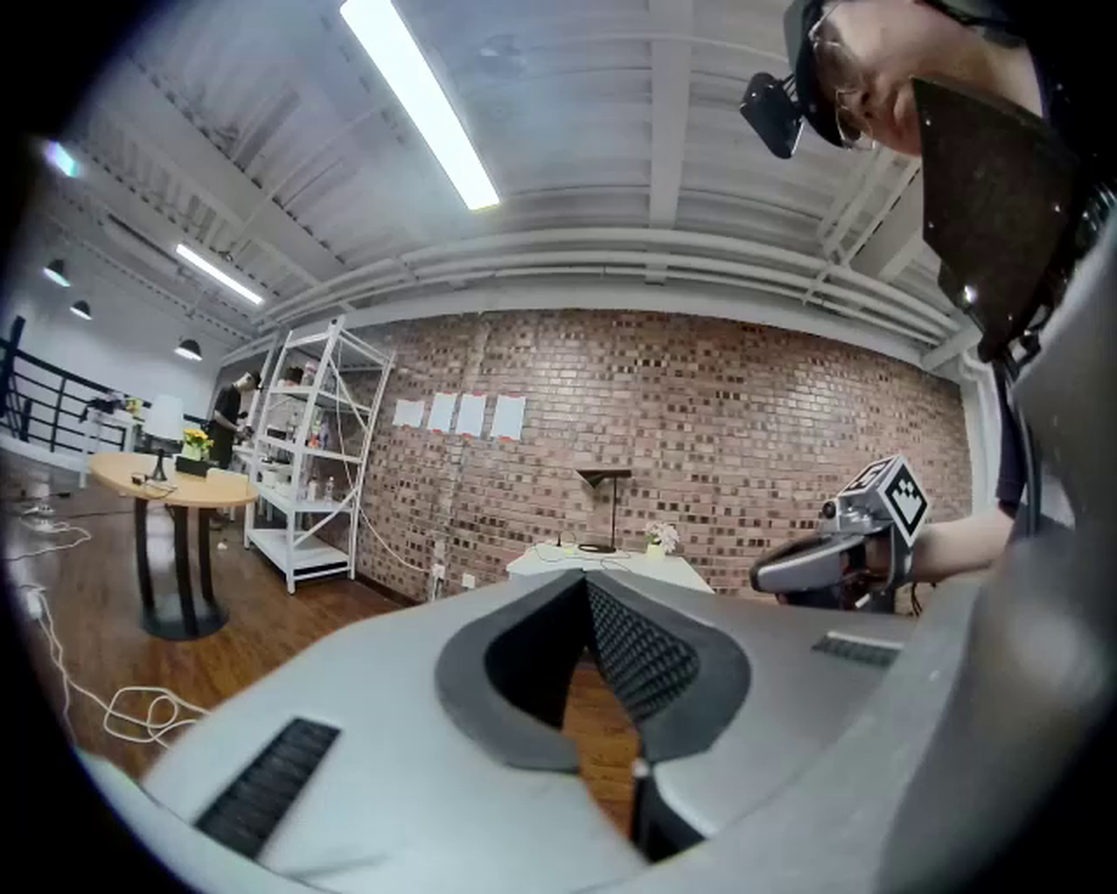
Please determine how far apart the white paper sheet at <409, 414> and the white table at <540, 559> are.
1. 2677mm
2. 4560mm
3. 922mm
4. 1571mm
4.

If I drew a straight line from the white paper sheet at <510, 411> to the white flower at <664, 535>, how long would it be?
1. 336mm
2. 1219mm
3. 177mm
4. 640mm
2.

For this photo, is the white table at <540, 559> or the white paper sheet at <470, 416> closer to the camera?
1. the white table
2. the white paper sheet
1.

